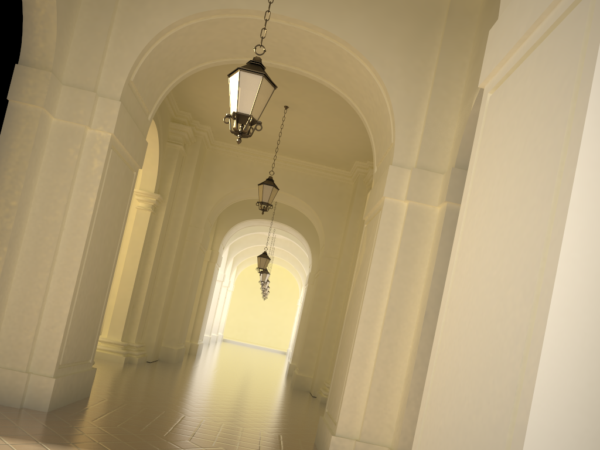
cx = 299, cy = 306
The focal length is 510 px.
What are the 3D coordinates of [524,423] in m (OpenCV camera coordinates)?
(0.94, 0.48, 2.14)

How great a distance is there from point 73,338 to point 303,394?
27.3 feet

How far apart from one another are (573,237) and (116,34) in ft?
21.3

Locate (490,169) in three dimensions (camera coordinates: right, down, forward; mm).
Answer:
(1173, -846, 3164)

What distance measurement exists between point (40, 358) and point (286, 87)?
24.5 ft

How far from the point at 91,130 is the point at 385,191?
383 centimetres

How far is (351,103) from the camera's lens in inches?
319

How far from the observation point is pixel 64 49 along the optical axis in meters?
6.30

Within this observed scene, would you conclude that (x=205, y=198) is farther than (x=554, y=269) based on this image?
Yes

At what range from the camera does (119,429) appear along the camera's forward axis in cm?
621

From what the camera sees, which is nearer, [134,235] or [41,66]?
[41,66]

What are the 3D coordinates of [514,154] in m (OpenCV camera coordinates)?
(1.19, -0.84, 2.85)

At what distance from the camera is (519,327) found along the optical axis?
2.36 metres

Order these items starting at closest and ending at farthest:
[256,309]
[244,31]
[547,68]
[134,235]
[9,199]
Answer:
[547,68] < [9,199] < [244,31] < [134,235] < [256,309]

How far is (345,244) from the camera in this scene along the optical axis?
1425 cm

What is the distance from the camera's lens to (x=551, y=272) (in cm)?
218

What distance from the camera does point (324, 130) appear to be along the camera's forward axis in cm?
1259

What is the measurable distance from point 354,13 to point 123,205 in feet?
13.7

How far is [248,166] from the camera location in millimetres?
15181

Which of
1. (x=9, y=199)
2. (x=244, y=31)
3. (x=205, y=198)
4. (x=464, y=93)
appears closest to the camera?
(x=9, y=199)

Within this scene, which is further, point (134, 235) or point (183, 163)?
point (183, 163)

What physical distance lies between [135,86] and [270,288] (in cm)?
3487

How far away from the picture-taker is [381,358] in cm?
652
